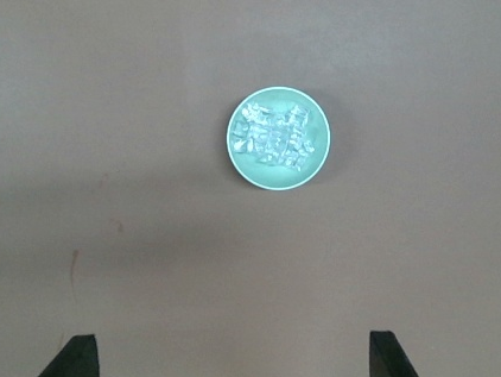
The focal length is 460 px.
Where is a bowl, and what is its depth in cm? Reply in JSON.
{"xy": [238, 142], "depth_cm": 62.3}
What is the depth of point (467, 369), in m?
0.72
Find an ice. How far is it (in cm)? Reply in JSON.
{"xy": [277, 132], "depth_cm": 63.1}
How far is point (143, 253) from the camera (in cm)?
67.7
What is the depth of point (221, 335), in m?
0.70
